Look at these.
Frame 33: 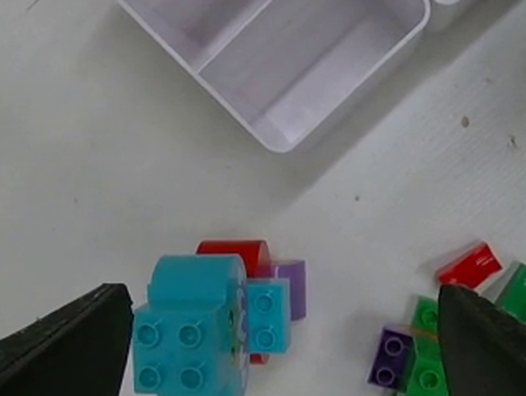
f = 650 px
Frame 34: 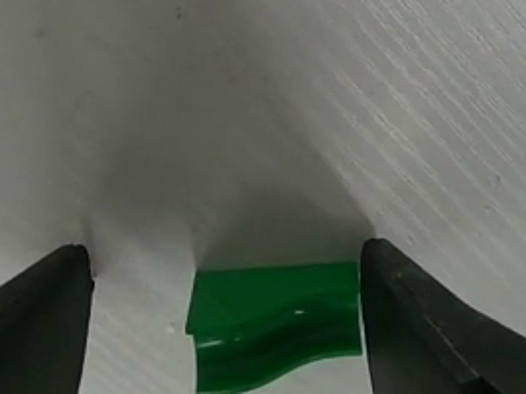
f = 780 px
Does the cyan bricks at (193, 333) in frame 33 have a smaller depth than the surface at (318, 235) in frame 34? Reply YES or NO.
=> NO
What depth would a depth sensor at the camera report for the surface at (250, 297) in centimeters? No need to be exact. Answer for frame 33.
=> 29 cm
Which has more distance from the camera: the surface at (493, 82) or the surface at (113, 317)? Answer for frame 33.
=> the surface at (493, 82)
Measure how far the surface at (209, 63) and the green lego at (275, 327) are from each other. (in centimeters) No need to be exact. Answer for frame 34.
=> 5 cm
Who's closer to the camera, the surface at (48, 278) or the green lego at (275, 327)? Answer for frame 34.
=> the surface at (48, 278)
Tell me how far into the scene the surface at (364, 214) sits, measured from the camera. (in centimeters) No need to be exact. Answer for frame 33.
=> 36 cm
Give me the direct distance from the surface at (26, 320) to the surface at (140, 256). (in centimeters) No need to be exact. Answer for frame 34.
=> 5 cm
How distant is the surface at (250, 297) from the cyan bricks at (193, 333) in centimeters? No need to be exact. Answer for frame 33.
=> 6 cm
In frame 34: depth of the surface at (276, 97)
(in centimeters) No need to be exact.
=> 14 cm
